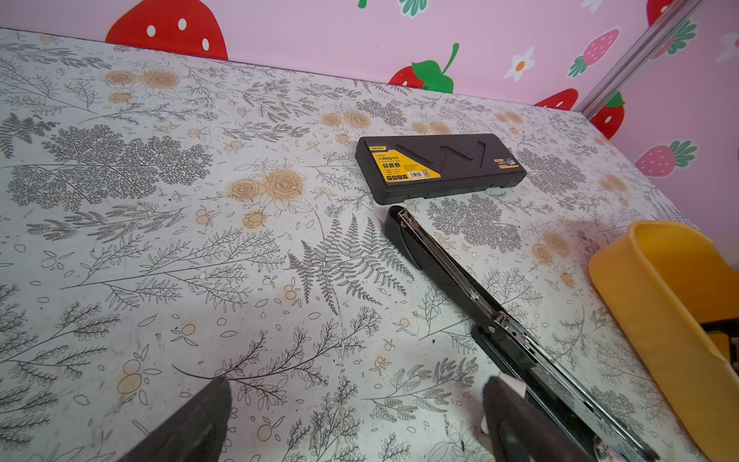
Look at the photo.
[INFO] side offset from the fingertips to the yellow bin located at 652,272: 30.0 cm to the right.
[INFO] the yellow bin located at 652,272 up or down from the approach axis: Down.
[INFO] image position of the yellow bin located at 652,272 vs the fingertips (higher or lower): Higher.
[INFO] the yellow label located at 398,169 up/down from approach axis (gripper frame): 2.1 cm up.
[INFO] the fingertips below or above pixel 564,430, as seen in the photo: Above.
